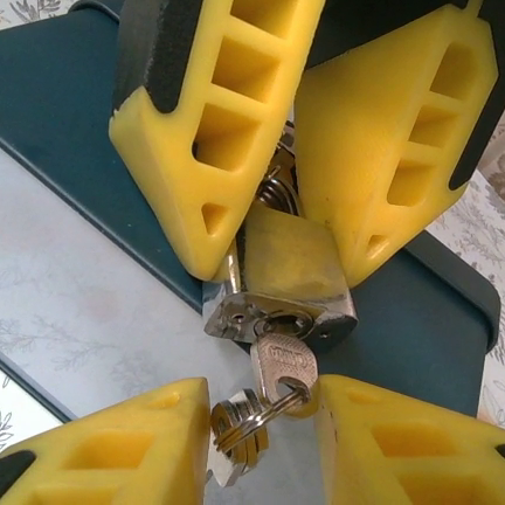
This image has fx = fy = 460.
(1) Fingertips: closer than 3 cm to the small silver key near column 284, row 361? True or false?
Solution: true
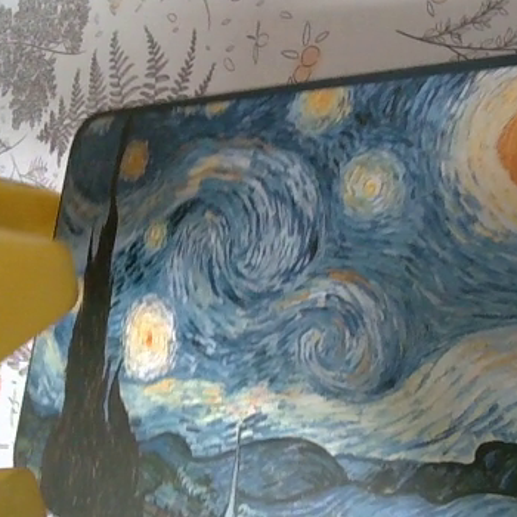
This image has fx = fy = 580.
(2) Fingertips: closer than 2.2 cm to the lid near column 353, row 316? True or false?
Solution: false
